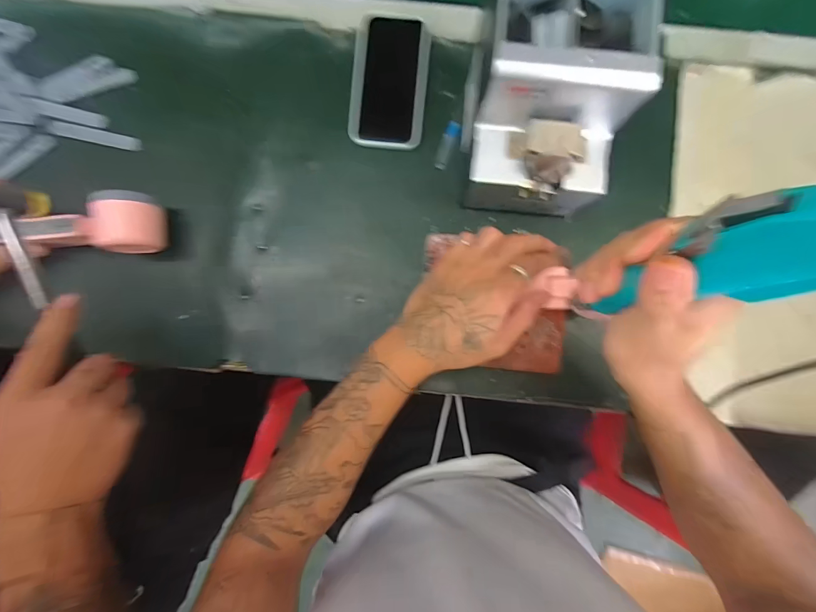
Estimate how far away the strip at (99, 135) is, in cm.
40.3
